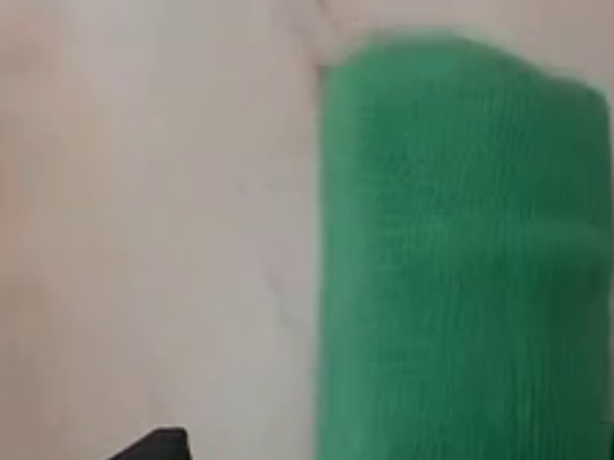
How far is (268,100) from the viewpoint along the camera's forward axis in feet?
0.633

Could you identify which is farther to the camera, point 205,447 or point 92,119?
point 92,119

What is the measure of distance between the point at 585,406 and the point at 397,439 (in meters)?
0.029

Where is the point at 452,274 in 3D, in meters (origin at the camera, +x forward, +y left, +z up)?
(0.128, -0.021, -0.006)

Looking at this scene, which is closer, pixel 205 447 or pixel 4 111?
pixel 205 447

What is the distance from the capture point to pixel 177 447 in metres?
0.097

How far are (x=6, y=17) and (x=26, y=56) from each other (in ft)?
0.041

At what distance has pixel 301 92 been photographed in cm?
19.3

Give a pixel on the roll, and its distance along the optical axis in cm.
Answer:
(466, 359), 12.4 cm

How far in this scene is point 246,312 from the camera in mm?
175

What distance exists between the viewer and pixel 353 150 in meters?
0.142

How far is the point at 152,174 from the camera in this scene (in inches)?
7.51

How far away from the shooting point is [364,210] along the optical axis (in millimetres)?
136

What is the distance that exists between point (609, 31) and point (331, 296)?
90 millimetres

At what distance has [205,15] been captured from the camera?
205 mm

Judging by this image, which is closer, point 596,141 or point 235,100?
point 596,141

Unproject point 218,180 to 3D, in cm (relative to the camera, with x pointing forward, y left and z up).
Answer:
(18.7, 1.8, 1.0)

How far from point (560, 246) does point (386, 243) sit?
0.026 metres
